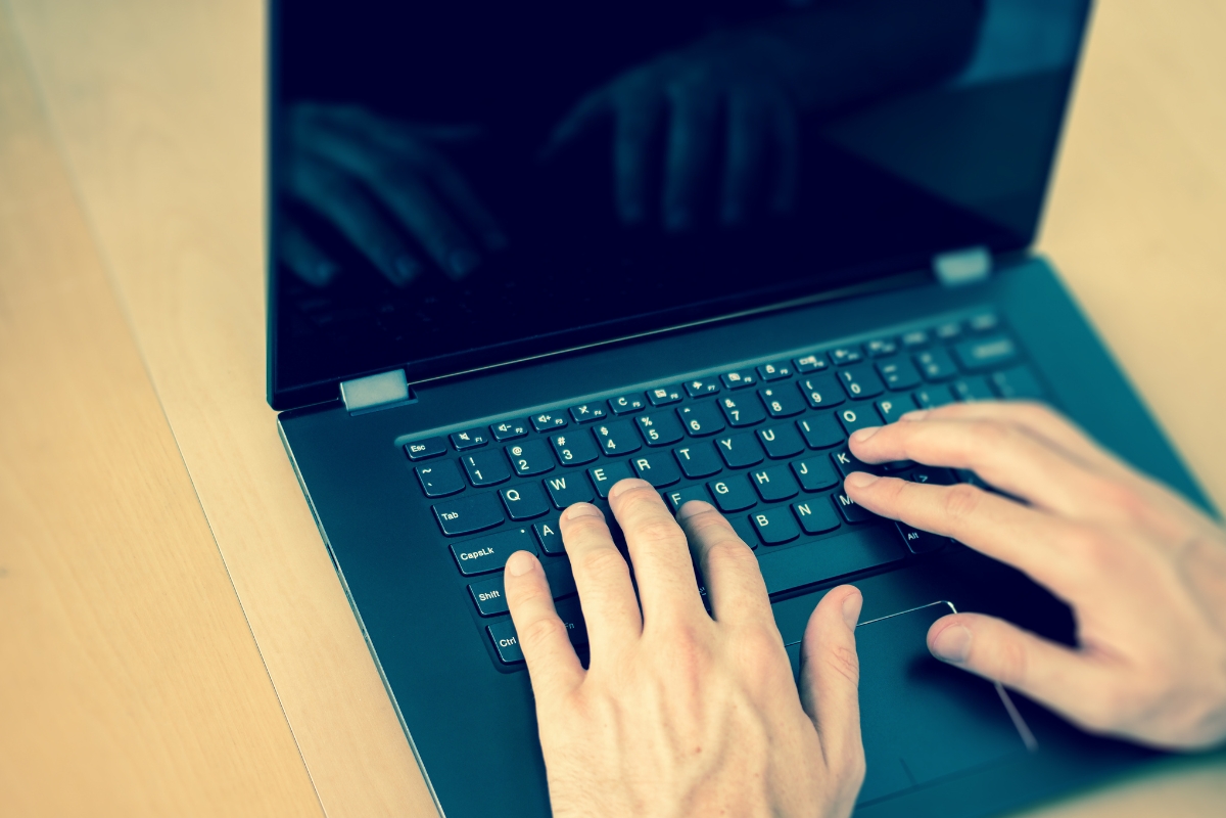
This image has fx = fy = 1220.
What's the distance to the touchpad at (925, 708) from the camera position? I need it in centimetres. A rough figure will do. About 48 centimetres.
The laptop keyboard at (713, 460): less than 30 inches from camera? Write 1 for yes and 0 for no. 1
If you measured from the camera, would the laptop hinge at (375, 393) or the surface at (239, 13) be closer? The closer one is the laptop hinge at (375, 393).
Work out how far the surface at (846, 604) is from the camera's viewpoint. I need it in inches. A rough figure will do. 19 inches or so.
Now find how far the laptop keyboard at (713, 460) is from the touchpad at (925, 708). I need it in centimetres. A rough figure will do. Just about 13 centimetres.
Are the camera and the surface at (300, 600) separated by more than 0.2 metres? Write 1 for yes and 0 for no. 1
